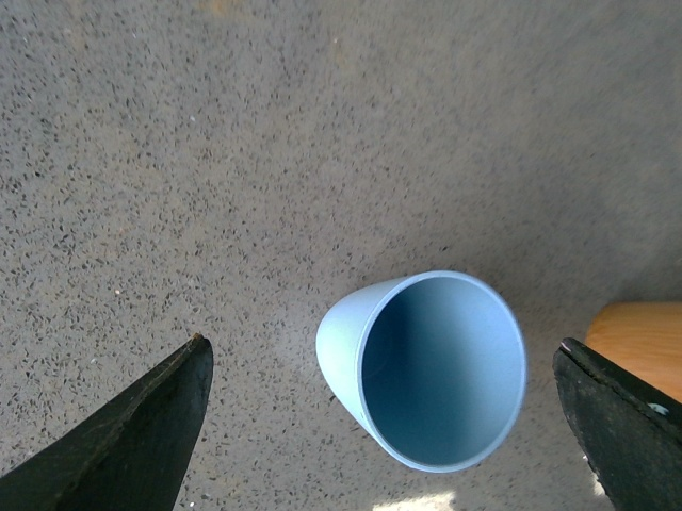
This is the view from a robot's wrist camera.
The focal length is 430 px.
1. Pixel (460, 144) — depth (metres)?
approx. 0.311 meters
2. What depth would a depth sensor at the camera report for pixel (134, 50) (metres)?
approx. 0.245 meters
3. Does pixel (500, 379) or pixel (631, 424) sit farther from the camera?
pixel (500, 379)
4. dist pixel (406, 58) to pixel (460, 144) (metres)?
approx. 0.073 meters
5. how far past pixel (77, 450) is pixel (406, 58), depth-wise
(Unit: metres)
approx. 0.240 meters
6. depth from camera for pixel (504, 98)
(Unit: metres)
approx. 0.330 meters
